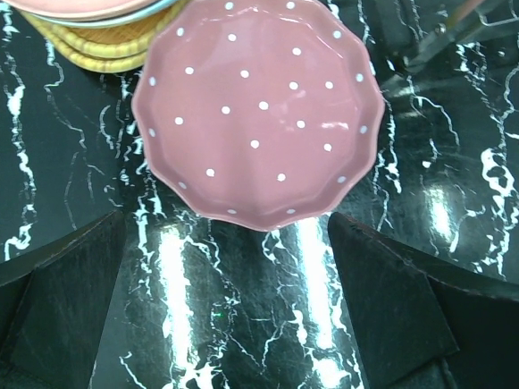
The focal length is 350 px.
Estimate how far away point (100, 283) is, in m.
0.120
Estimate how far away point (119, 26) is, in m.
0.277
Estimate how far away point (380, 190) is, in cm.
30.7
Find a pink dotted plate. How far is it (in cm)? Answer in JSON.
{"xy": [257, 103], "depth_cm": 28.6}
